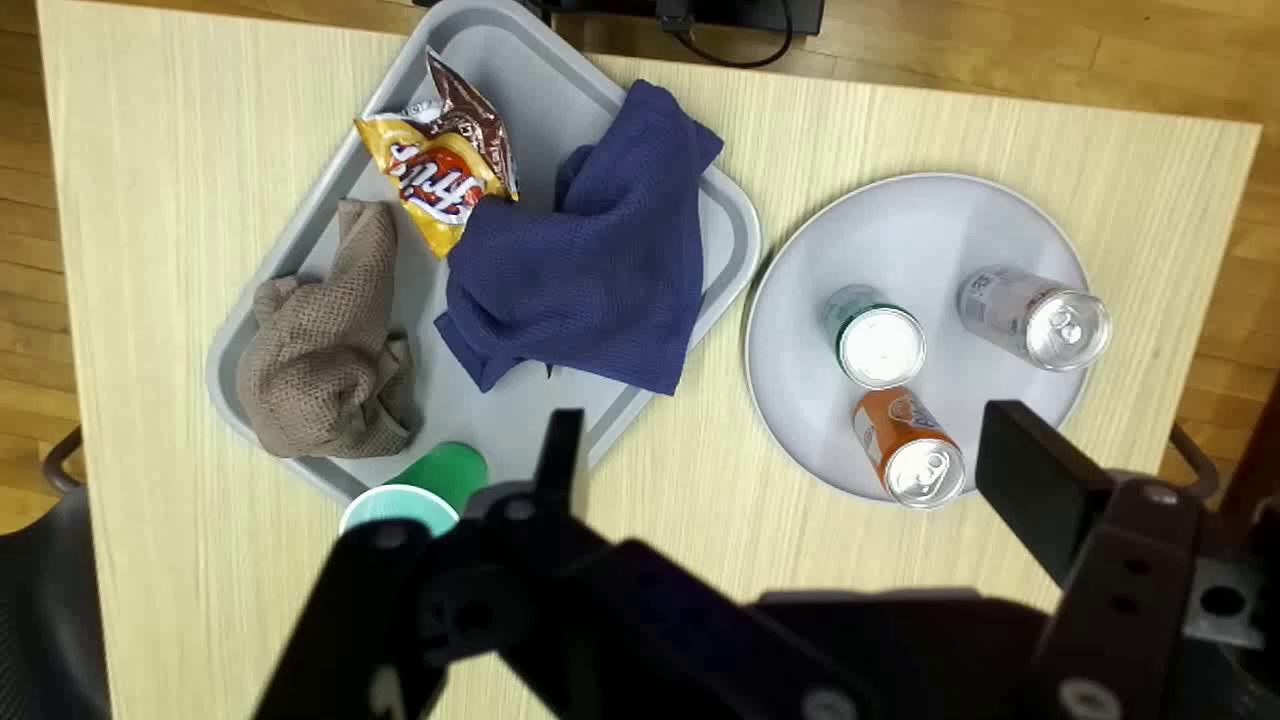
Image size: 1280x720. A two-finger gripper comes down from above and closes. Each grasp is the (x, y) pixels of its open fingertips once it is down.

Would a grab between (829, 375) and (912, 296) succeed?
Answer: Yes

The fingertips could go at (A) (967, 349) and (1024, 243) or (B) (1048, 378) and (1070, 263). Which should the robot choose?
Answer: B

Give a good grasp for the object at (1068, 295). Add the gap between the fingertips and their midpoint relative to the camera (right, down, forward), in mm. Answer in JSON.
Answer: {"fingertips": [[1010, 369], [1071, 269]], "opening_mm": 76, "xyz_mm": [265, -21, 492]}

